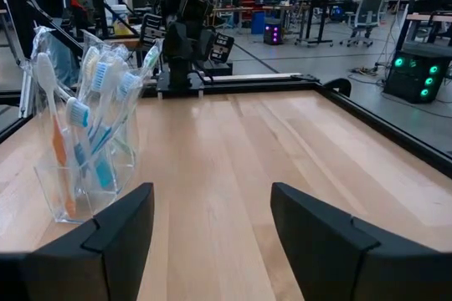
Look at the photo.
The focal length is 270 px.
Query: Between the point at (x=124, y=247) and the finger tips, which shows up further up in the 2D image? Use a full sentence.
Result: In the 2D image, the finger tips appear further up.
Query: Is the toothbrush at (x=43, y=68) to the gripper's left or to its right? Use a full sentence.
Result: The lateral correction needed for the toothbrush at (x=43, y=68) is to the left.
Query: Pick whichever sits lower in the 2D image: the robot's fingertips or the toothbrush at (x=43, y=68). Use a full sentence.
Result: In the 2D image, the robot's fingertips appear lower than the toothbrush at (x=43, y=68).
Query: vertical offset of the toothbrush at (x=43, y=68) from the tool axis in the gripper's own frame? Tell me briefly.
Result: The gripper should go 0.039 metres up.
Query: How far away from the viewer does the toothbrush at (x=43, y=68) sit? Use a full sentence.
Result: The camera is separated from the toothbrush at (x=43, y=68) by 0.227 metres.
